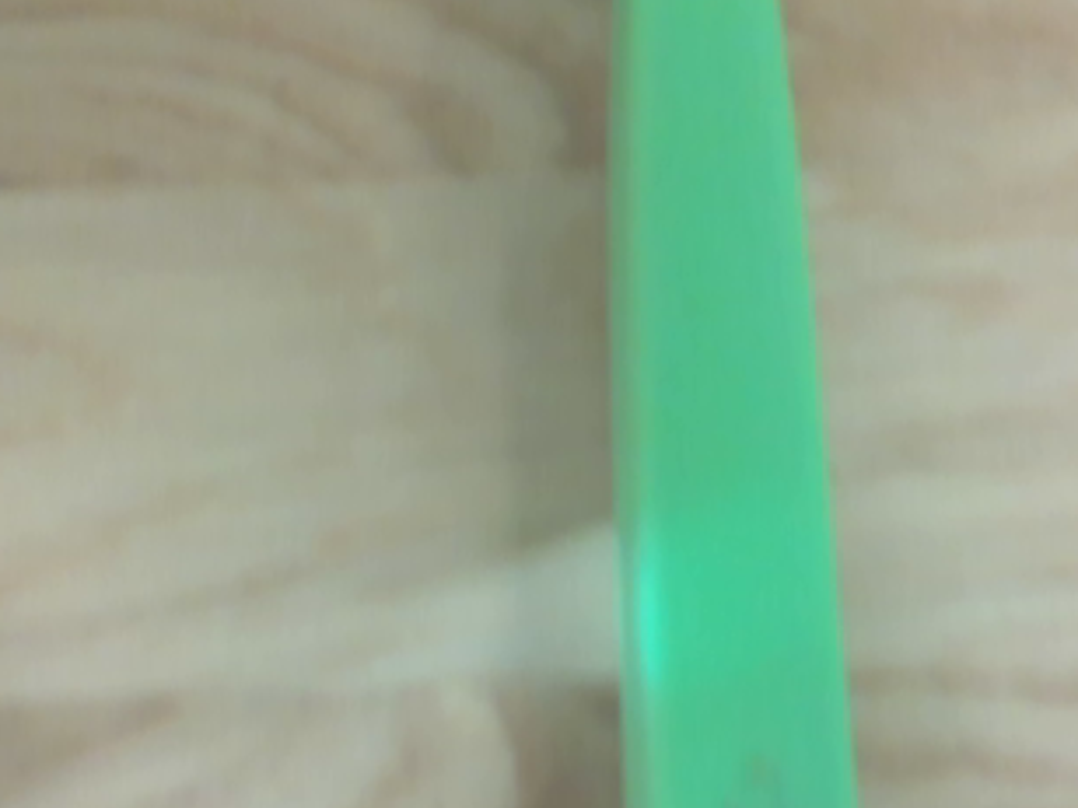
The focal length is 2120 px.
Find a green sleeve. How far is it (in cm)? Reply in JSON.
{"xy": [736, 505], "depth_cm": 18.6}
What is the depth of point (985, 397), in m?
0.213
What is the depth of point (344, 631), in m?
0.211
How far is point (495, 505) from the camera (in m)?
0.212
